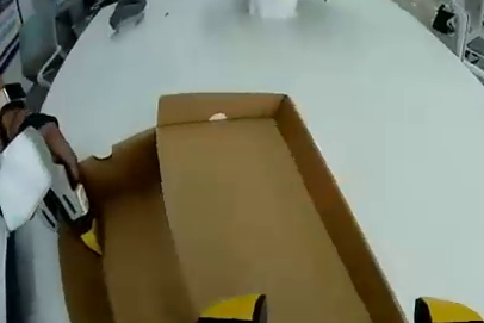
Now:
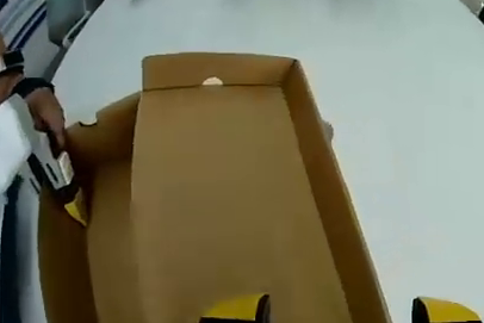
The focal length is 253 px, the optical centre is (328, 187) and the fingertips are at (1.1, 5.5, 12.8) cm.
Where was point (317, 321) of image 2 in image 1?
[334, 307]
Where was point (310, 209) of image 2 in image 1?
[315, 218]
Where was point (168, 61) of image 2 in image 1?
[180, 99]
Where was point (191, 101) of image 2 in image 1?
[201, 134]
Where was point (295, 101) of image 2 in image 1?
[288, 130]
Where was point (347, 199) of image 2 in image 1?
[346, 205]
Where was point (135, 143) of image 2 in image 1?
[161, 173]
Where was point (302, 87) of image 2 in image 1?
[294, 118]
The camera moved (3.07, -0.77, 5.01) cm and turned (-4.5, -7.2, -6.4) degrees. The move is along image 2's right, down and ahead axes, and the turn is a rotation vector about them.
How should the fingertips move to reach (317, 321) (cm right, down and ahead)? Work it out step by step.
Same point in image 1: (334, 307)
Lens distortion: large, but it has little effect on this depth
Without the rotation = (334, 307) rotated by (4.5, 7.2, 6.4) degrees = (353, 286)
Parallax in x = 353 − 317 = 36 px
Pixels from centre = 353 − 328 = 25 px
Depth = (focal length × move right − pixels from centre × move ahead) ÷ parallax = (253 × 3.07 − 25 × 5.01) ÷ 36 = (776.71 − 125.25) ÷ 36 = 651.46 ÷ 36 = 18.1 cm
Right of the camera ≈ -0.9 cm
Down from the camera ≈ 10.7 cm
Offset = (right, down, depth) − fingertips = (-0.9, 10.7, 18.1) − (1.1, 5.5, 12.8) = (-2.0, 5.2, 5.3) cm
Between the fingers? no
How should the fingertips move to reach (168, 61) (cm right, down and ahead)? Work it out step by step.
Same point in image 1: (180, 99)
Lens distortion: too large to triangulate
Depth by eye ≈ 16.7 cm
Right of the camera ≈ -14.0 cm
Down from the camera ≈ -11.0 cm
Offset = (right, down, depth) − fingertips = (-14.0, -11.0, 16.7) − (1.1, 5.5, 12.8) = (-15.1, -16.5, 3.9) cm
Between the fingers? no
